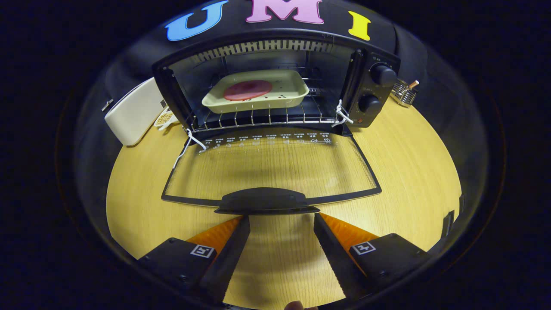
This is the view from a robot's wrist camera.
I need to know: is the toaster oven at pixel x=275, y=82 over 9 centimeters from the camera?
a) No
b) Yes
b
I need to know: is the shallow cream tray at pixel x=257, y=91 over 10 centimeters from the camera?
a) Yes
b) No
a
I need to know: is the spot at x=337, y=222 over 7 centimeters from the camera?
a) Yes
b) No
a
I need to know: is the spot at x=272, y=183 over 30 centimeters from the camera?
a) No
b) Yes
a
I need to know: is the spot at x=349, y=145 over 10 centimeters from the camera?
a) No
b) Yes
b
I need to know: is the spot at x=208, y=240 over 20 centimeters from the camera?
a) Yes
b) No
b
